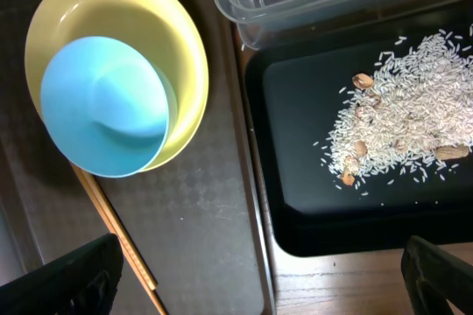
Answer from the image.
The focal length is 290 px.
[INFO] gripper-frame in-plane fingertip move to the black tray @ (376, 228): 11.4 cm right, 10.9 cm down
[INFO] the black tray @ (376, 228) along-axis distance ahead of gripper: 15.2 cm
